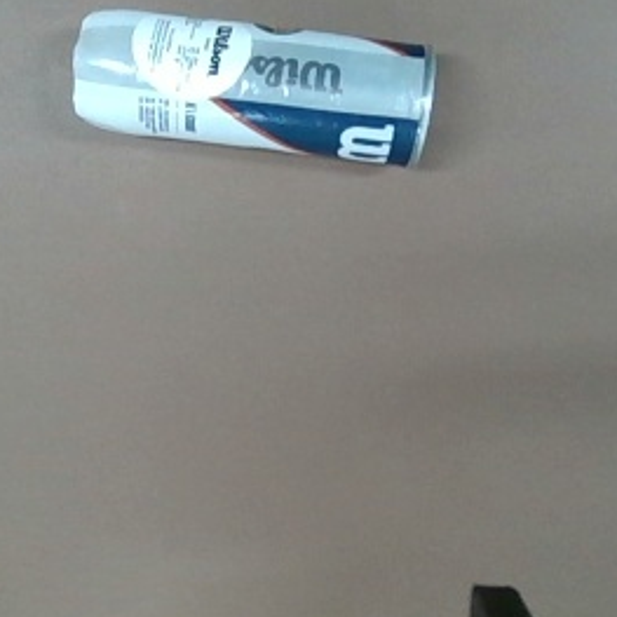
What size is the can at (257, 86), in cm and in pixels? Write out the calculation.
True size: about 21.1 cm
Endpoints: (72, 64), (431, 108)
Apparent size = sqrt((431 - 72)^2 + (108 - 64)^2) = 362 px
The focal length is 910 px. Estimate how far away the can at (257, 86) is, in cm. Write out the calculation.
Depth = focal length * true size / apparent size = 910 * 21.1 / 362 = 53.0 cm
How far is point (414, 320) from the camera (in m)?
0.618
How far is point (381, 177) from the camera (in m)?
0.605
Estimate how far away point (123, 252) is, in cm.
61.8
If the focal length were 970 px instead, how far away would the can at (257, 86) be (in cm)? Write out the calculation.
Depth = focal length * true size / apparent size = 970 * 21.1 / 362 = 56.5 cm
